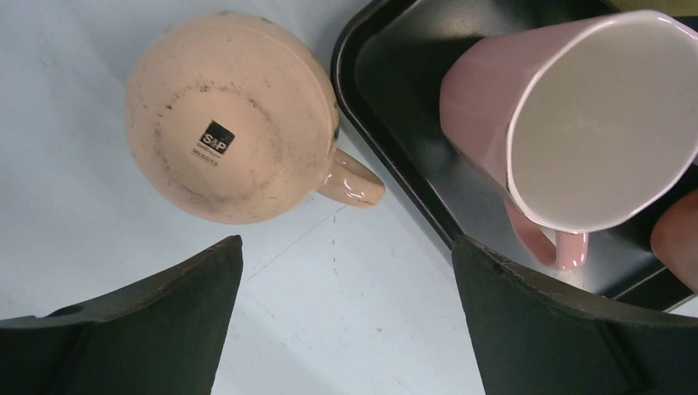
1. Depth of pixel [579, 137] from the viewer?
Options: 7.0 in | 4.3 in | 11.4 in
7.0 in
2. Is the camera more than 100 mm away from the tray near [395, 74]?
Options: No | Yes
Yes
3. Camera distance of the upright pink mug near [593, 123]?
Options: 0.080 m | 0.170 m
0.170 m
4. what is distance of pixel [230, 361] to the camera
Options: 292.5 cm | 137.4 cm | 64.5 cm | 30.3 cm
30.3 cm
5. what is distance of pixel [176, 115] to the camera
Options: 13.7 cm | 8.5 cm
13.7 cm
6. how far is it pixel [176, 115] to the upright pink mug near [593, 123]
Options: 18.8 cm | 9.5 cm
18.8 cm
